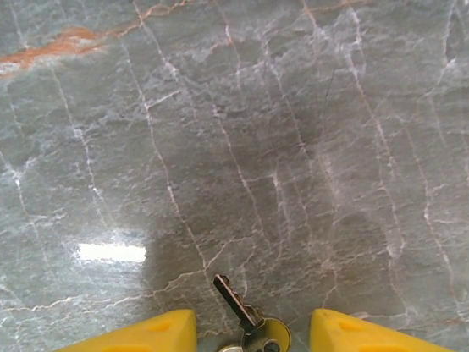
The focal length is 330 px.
the key at (249, 317) distance (gripper tips) ... 0.4 cm
